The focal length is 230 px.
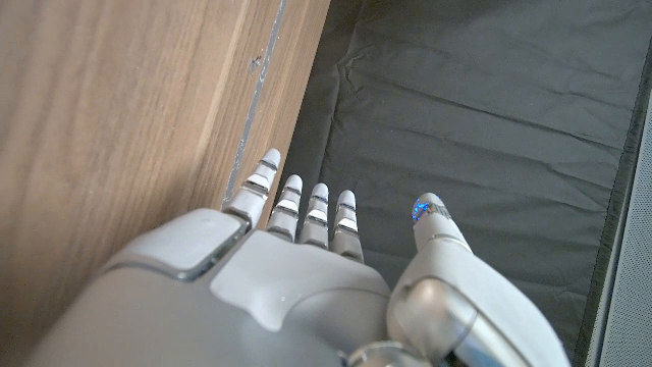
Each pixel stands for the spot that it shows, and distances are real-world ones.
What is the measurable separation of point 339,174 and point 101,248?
443 mm

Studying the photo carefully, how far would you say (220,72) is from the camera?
7.55 inches

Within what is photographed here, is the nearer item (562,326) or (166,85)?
(166,85)

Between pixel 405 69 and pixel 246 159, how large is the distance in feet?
1.51

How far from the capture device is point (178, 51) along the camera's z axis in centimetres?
14.3

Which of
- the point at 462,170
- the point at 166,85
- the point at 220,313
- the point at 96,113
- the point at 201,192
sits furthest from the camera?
the point at 462,170

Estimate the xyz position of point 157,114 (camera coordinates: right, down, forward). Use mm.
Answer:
(-107, -44, 140)

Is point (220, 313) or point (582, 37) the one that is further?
point (582, 37)

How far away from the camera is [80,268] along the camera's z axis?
119 millimetres

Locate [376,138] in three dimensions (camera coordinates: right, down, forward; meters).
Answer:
(0.112, -0.119, 0.547)

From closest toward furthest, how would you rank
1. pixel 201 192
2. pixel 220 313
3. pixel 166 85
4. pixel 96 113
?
pixel 220 313 < pixel 96 113 < pixel 166 85 < pixel 201 192

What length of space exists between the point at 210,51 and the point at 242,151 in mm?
118

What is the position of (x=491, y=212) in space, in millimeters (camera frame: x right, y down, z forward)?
(407, 49, 571)

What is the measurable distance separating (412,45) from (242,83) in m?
0.49

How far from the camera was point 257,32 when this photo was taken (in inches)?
9.24

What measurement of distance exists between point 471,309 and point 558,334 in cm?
83.5

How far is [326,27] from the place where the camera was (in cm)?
54.3

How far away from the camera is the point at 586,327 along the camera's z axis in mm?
593

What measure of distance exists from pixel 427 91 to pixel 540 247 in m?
0.47

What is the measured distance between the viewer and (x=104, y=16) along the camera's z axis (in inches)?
3.89

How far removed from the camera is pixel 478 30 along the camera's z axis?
0.57 m

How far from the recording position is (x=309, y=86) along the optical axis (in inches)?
21.01

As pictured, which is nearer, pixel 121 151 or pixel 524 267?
pixel 121 151
